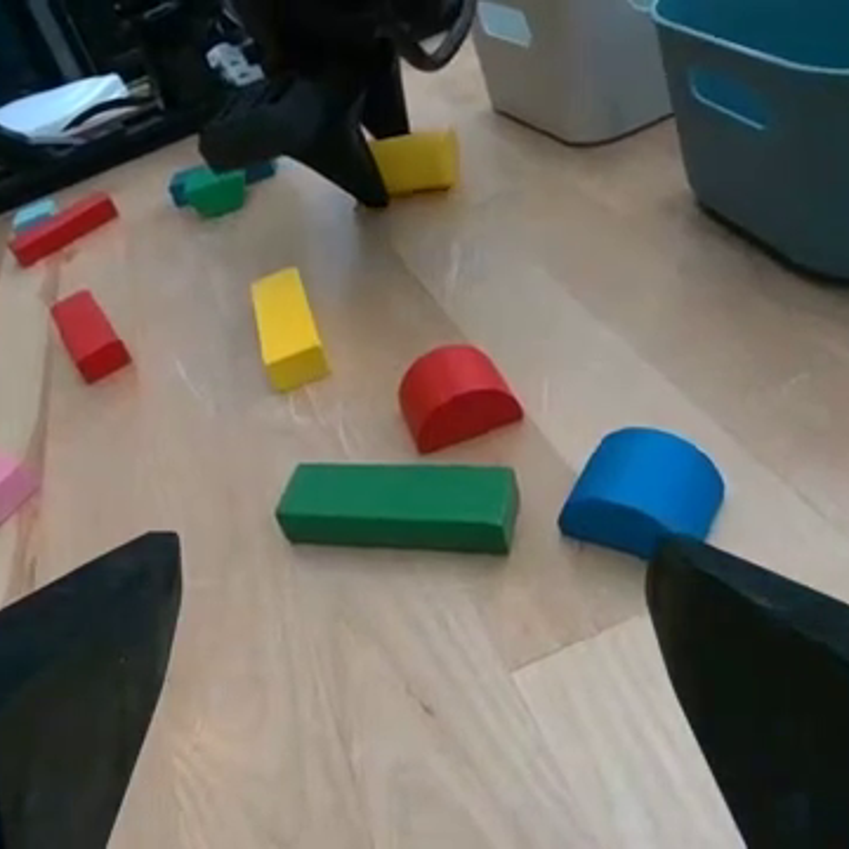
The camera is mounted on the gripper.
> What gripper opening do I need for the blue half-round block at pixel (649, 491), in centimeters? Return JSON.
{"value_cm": 3.5}
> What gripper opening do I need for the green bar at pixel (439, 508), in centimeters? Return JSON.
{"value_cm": 2.5}
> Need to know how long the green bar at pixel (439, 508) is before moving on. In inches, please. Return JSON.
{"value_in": 3.0}
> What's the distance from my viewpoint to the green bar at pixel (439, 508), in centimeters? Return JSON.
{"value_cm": 22.6}
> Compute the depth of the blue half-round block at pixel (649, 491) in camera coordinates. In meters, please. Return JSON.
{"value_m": 0.200}
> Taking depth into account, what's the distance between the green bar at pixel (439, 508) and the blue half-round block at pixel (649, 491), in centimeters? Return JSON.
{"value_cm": 5.9}
